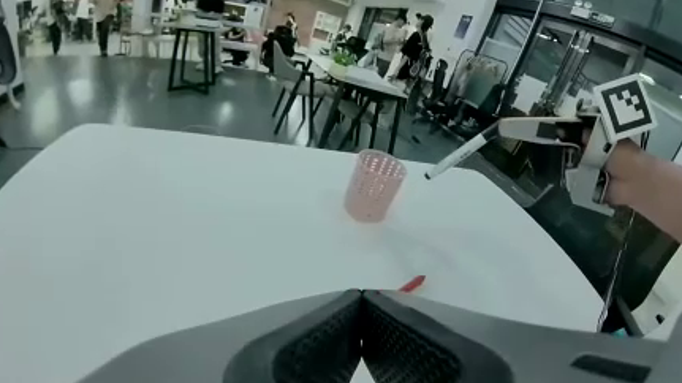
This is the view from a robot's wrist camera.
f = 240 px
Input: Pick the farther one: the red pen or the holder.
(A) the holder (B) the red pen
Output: A
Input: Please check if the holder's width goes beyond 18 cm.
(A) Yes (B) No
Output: B
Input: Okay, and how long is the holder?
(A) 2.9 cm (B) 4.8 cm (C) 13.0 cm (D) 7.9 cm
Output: C
